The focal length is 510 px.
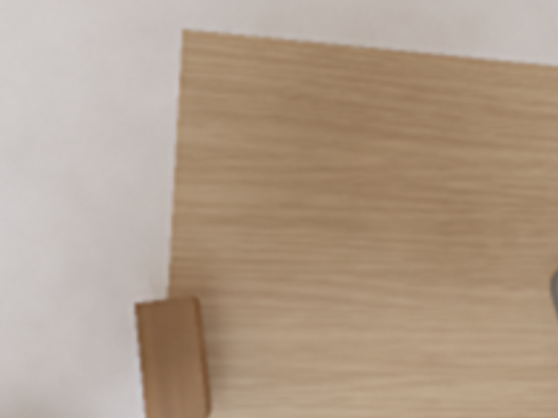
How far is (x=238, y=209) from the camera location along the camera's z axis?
0.655 ft

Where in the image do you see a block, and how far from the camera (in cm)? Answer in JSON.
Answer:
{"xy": [172, 361], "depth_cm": 16.4}

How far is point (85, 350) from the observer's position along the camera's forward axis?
7.29 inches

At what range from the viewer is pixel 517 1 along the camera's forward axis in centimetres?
22.9

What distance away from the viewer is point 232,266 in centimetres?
19.4

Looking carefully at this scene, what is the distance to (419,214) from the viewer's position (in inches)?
7.97

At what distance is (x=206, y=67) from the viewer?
21.3 centimetres
